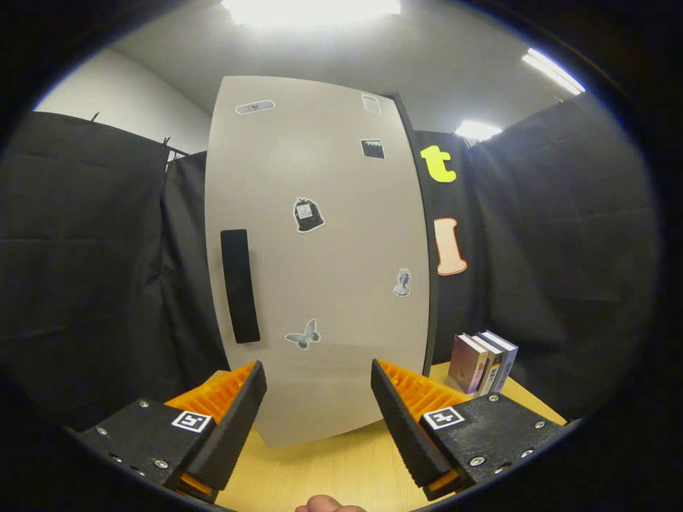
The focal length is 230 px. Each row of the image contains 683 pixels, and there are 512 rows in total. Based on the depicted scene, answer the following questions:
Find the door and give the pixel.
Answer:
[322,284]

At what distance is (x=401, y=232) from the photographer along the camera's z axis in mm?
351

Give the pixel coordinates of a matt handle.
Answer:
(239, 286)

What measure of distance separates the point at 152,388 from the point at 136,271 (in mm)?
596

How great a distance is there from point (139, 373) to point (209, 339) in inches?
15.68

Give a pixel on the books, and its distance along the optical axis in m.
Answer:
[482, 363], 0.460 m

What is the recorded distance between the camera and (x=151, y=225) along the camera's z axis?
32.26 inches

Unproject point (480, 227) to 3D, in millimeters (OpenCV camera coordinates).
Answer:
(721, -172, 1046)

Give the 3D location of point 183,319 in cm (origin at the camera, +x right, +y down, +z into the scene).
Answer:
(-70.7, 32.7, 84.2)

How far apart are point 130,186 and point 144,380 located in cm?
99.7

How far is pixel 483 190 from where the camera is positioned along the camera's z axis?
102.2 cm

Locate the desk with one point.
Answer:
(322,469)

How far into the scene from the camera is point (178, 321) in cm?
82.0

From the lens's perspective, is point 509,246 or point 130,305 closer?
point 130,305

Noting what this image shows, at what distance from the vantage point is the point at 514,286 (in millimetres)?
872

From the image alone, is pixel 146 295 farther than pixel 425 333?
Yes

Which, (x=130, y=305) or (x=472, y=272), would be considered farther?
(x=472, y=272)

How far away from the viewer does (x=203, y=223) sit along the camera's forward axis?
0.941 m

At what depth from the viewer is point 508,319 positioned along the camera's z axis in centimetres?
87.1

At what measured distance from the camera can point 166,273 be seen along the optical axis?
33.27 inches

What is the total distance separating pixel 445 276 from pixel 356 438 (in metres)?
0.851
